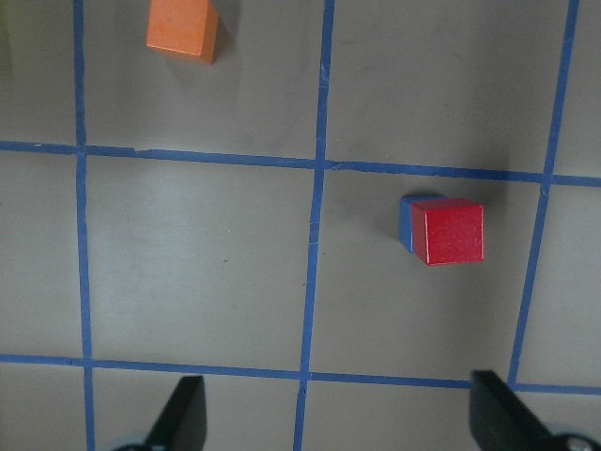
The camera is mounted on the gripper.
### Lateral shift needed to align the end effector with the red block at <447, 225>? Tell me briefly.
My estimate is 10.9cm right.

### Please find the distance between the blue block at <406, 235> and the gripper's fingertips. Tell me briefly.
About 29.2cm.

### Along the gripper's axis, how far is the red block at <447, 225> ahead of the jaws? Tell me briefly.
About 21.0cm along the axis.

